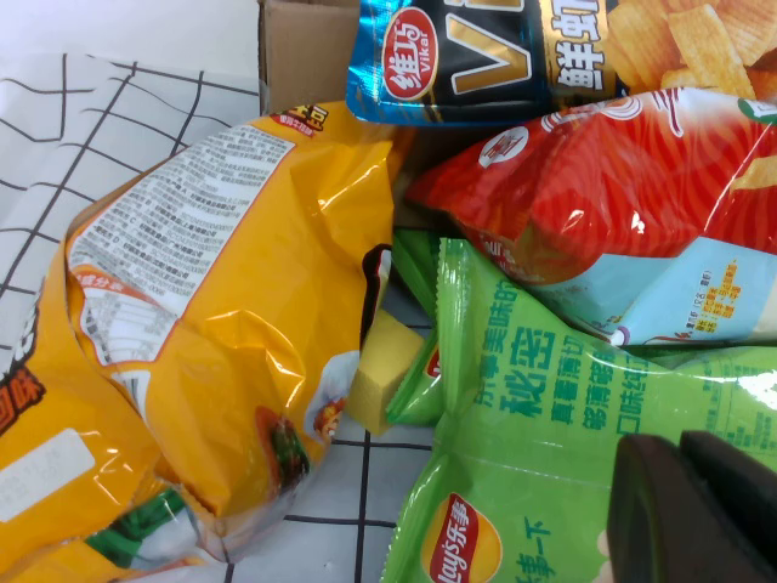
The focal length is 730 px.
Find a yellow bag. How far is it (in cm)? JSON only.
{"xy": [206, 340], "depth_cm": 22.8}
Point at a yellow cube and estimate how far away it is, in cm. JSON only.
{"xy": [383, 380], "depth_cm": 31.2}
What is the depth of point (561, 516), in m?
0.24
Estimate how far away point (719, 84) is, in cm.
27.3
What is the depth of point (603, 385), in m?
0.24
